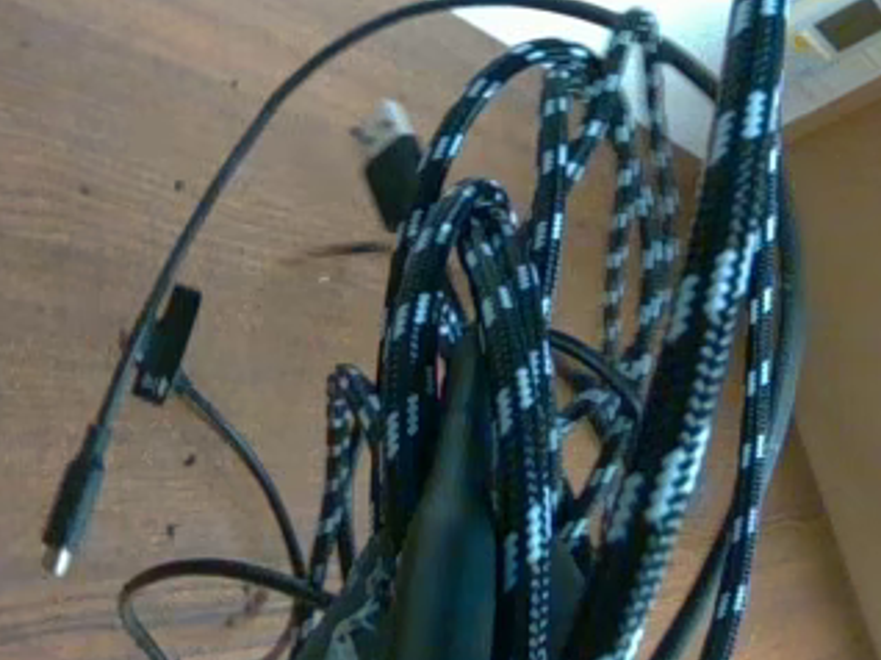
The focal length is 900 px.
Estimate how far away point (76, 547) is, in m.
0.30
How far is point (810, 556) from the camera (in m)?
0.83
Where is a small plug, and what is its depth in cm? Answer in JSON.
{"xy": [81, 483], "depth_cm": 31.2}
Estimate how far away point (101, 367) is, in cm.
33.6
